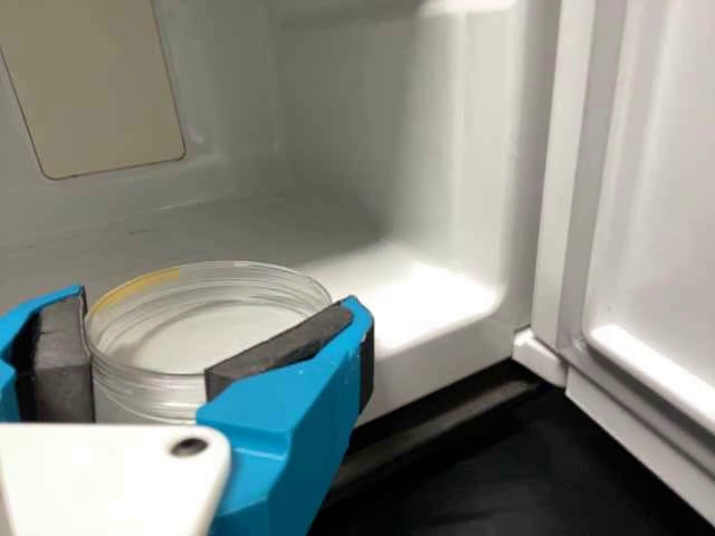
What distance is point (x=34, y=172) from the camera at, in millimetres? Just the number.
362

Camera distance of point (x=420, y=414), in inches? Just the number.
9.2

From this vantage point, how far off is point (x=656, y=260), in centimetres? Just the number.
16.1

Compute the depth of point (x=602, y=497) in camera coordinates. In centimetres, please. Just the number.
21.9

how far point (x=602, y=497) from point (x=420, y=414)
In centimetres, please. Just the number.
8.4

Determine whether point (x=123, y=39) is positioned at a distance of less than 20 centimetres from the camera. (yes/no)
no

